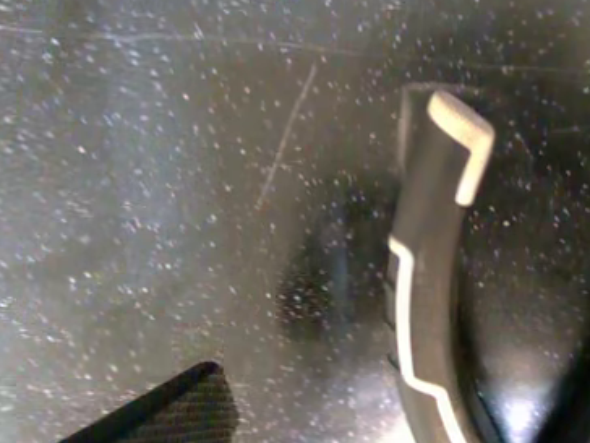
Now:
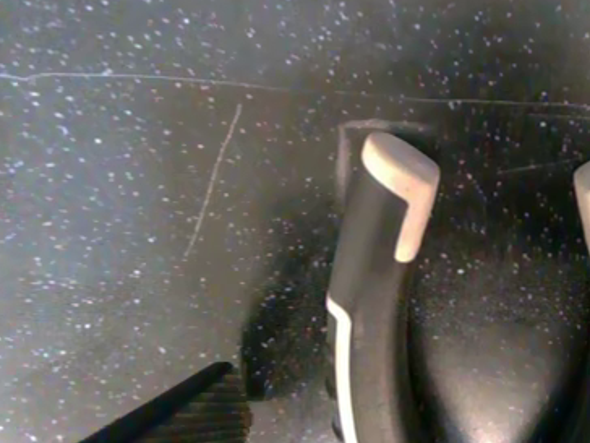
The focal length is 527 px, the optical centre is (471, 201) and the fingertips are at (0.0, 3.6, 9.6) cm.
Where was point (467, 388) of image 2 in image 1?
[507, 333]
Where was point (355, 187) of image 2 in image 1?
[422, 137]
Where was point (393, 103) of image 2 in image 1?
[452, 67]
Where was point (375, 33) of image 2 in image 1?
[439, 4]
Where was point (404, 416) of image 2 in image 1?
[453, 351]
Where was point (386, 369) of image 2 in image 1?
[442, 304]
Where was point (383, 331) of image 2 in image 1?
[441, 269]
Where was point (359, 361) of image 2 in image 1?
[418, 295]
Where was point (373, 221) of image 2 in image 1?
[438, 167]
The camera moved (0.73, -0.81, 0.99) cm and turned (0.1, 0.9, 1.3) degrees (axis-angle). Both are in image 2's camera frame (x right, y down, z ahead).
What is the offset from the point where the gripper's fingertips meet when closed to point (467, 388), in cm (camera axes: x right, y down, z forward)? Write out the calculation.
In image 1: (507, 333)
Lens distortion: small
Without the rotation = (507, 333) rotated by (-0.1, -0.9, -1.3) degrees = (502, 333)
Disparity in y = 333 - 388 = -55 px
Pixels from centre = 333 - 201 = 132 px
Depth = (focal length · move down - pixels from centre · move ahead) / disparity = (527 · (-0.81) - 132 · 0.99) / (-55) = (-426.87 - 130.68) / (-55) = -557.55 / (-55) = 10.1 cm
Right of the camera = (x - centre x) · depth / focal length = (467 - 471) · 10.1 / 527 = -0.1 cm
Down from the camera = (y - centre y) · depth / focal length = (388 - 201) · 10.1 / 527 = 3.6 cm
From the fingertips = (right, down, depth) - fingertips = (-0.1, 3.6, 10.1) - (0.0, 3.6, 9.6) = (-0.1, 0.0, 0.5) cm
If I closed now, would that point be between the fingertips? yes
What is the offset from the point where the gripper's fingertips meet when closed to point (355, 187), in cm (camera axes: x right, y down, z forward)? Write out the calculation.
In image 1: (422, 137)
Lens distortion: small
Without the rotation = (422, 137) rotated by (-0.1, -0.9, -1.3) degrees = (412, 139)
Disparity in x = 412 - 355 = 57 px
Pixels from centre = 412 - 471 = -59 px
Depth = (focal length · move right - pixels from centre · move ahead) / disparity = (527 · 0.73 - (-59) · 0.99) / 57 = (384.71 - (-58.41)) / 57 = 443.12 / 57 = 7.8 cm
Right of the camera = (x - centre x) · depth / focal length = (355 - 471) · 7.8 / 527 = -1.7 cm
Down from the camera = (y - centre y) · depth / focal length = (187 - 201) · 7.8 / 527 = -0.2 cm
From the fingertips = (right, down, depth) - fingertips = (-1.7, -0.2, 7.8) - (0.0, 3.6, 9.6) = (-1.7, -3.8, -1.8) cm
If I closed now, would that point be between the fingertips? no
